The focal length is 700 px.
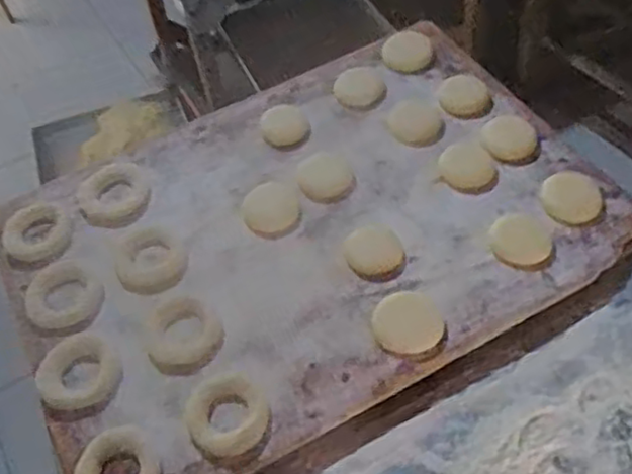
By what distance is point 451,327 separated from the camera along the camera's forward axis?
2.133 feet

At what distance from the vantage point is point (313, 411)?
618 mm

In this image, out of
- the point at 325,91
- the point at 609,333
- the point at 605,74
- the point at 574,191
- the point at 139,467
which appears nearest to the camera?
the point at 139,467

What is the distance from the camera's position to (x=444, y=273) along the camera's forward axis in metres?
0.693

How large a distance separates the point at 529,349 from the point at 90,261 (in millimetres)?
455

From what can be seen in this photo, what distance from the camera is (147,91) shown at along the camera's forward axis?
255.2cm

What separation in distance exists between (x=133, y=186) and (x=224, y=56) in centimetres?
154.6

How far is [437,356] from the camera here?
63.9cm

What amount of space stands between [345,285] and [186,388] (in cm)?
18.1

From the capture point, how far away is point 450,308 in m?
0.670

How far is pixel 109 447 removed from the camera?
612mm

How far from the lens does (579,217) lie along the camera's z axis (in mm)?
714

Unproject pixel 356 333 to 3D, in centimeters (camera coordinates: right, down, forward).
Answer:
(3.8, 8.9, 65.5)

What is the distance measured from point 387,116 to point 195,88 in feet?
5.391

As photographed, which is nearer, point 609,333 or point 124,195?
point 609,333

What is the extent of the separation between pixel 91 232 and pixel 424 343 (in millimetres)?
387

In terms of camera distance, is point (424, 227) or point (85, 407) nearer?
point (85, 407)

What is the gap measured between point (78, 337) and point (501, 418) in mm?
408

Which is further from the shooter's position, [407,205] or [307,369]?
[407,205]

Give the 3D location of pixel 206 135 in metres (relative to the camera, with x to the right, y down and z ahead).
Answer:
(-0.131, -0.121, 0.842)

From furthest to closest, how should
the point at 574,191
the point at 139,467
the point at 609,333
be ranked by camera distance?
the point at 574,191, the point at 609,333, the point at 139,467

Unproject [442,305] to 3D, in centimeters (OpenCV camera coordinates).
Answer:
(12.0, 6.5, 67.2)

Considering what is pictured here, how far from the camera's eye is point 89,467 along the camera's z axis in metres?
0.603
